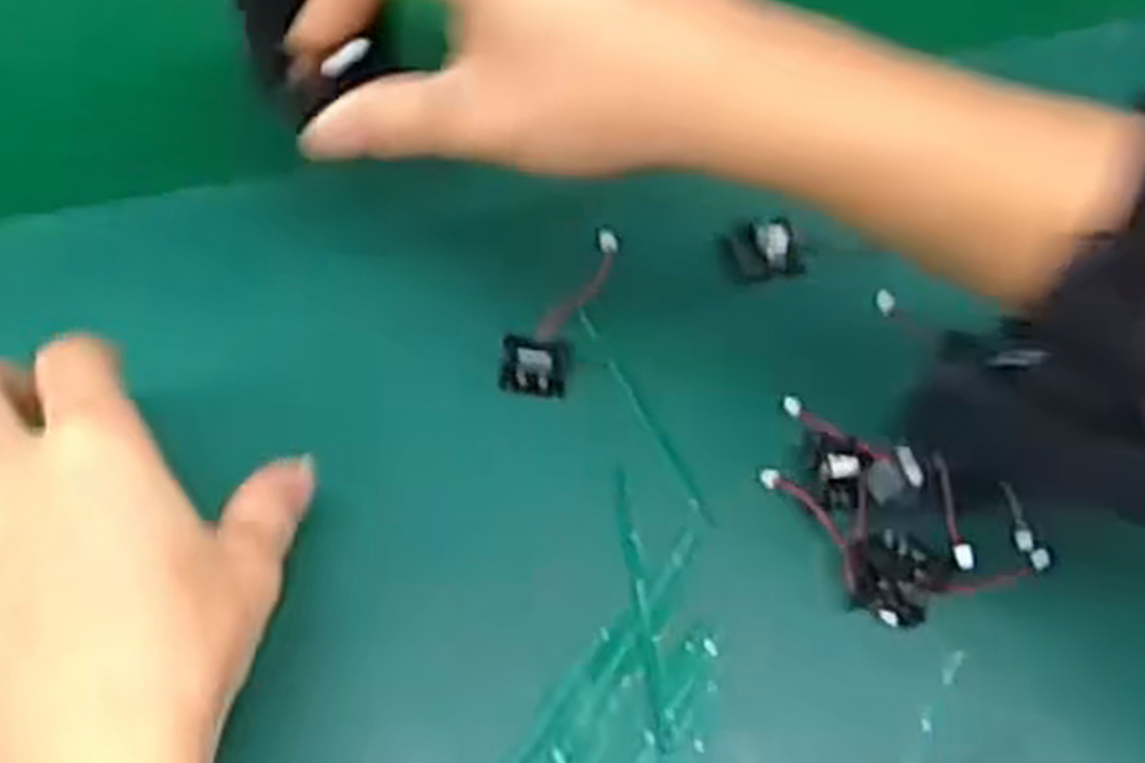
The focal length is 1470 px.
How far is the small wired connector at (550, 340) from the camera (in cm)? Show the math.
Opposite edges: (598, 229), (528, 398)
Physical size ≈ 6.1 cm
Size in pixels = √((598 - 528)² + (398 - 229)²) = 183 px
Depth = focal length · physical size / size in pixels = 1470 · 6.1 / 183 = 49.0 cm
